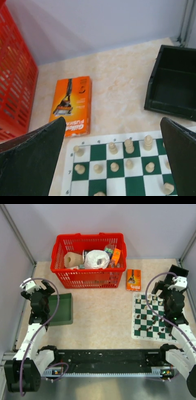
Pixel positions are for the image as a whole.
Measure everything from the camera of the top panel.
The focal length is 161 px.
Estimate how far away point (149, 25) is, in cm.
52.6
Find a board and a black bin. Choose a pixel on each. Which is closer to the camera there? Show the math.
Board: at (137, 185), depth ≈ 30.7 cm
Black bin: at (178, 81), depth ≈ 43.6 cm
Compare the depths: 30.7 < 43.6
Closer to the camera: board
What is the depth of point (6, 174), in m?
0.068
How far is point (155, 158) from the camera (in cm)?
33.2
